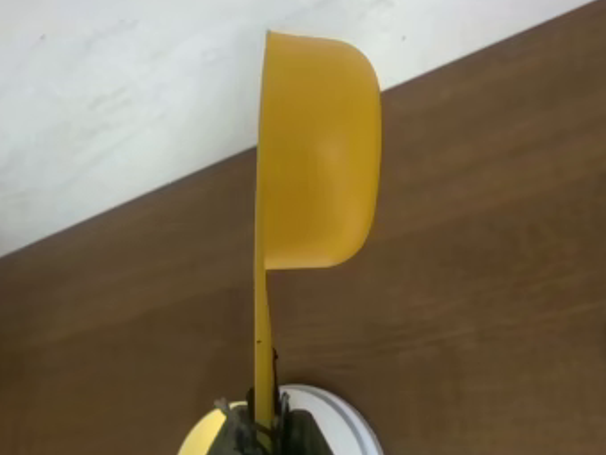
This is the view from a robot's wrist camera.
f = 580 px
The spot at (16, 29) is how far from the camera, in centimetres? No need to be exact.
Roughly 45 cm from the viewpoint.

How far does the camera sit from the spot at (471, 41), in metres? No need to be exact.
0.50 m.

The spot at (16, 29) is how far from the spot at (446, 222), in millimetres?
Straight line: 376 mm.

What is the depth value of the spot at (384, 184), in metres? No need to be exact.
About 0.51 m.

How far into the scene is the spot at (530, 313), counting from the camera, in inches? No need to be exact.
16 in or so.

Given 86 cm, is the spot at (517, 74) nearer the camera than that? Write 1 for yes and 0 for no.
1

